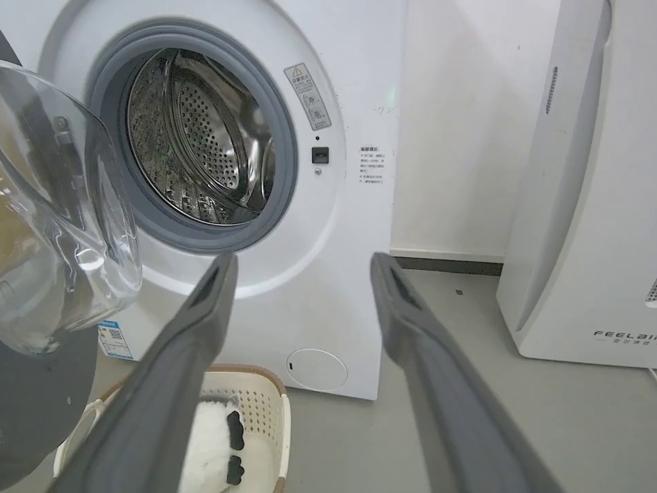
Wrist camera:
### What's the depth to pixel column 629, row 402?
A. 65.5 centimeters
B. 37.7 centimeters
A. 65.5 centimeters

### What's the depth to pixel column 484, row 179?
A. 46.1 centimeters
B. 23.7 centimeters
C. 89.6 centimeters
C. 89.6 centimeters

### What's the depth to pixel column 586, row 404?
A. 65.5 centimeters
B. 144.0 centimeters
A. 65.5 centimeters

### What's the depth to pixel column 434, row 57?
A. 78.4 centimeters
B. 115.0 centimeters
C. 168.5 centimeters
A. 78.4 centimeters

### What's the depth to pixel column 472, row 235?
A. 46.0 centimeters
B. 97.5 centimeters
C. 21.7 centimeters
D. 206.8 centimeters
B. 97.5 centimeters

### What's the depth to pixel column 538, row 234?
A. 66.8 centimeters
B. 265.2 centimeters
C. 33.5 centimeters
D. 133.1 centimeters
A. 66.8 centimeters

